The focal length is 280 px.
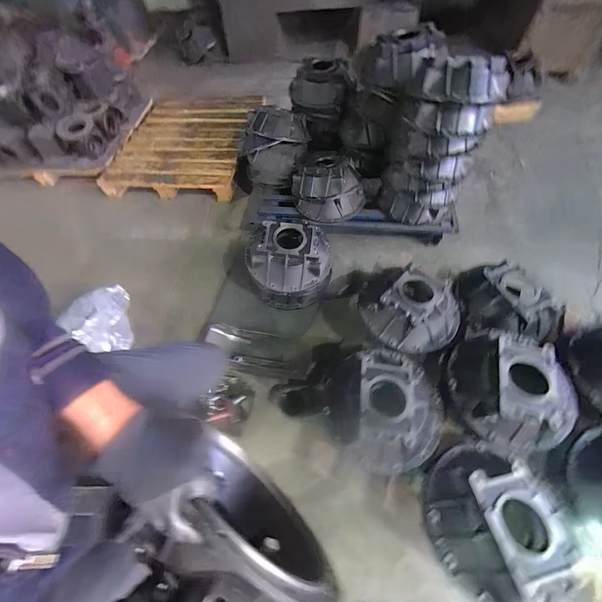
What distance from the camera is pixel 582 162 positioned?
1.46 meters

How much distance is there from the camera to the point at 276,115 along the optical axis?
61.24 inches

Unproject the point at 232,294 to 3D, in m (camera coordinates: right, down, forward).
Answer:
(-0.374, -0.037, 1.536)

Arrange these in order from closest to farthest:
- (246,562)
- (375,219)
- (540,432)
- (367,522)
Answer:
(246,562) < (540,432) < (367,522) < (375,219)

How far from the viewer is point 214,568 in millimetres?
305

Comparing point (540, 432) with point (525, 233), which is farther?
point (525, 233)

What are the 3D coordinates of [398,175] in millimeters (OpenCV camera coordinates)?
(456, -590, 1326)

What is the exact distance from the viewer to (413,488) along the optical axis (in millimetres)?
941

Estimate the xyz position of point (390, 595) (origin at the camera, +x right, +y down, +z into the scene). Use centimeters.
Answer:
(26.9, 89.1, 85.5)

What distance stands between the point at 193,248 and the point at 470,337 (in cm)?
159.8

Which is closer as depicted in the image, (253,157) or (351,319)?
(351,319)

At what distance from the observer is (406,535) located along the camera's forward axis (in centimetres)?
89.8

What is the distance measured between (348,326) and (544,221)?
126.7 centimetres

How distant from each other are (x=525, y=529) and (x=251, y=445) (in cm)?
88.5

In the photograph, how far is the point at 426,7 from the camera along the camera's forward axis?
1913 millimetres

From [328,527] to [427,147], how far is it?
57.35 inches

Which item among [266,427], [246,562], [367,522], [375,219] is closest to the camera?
[246,562]

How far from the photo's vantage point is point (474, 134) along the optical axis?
104.6cm

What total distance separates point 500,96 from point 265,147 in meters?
1.14

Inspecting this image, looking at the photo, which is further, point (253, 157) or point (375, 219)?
point (253, 157)

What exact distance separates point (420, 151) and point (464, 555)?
1.35m

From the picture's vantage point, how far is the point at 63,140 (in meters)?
2.03

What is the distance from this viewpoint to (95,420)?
0.986ft
